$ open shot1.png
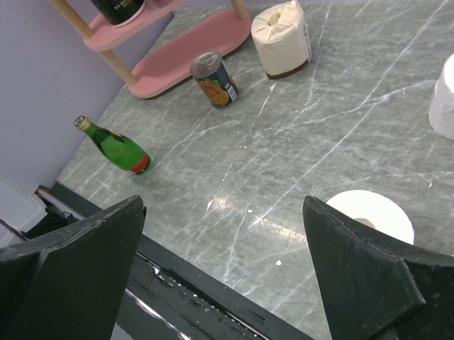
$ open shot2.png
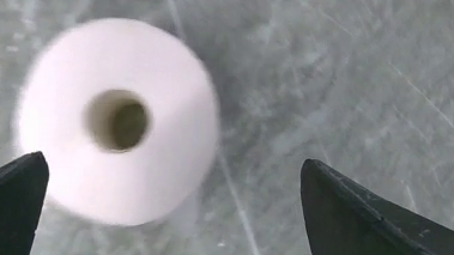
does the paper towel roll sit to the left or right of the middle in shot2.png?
left

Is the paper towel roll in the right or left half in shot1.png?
right

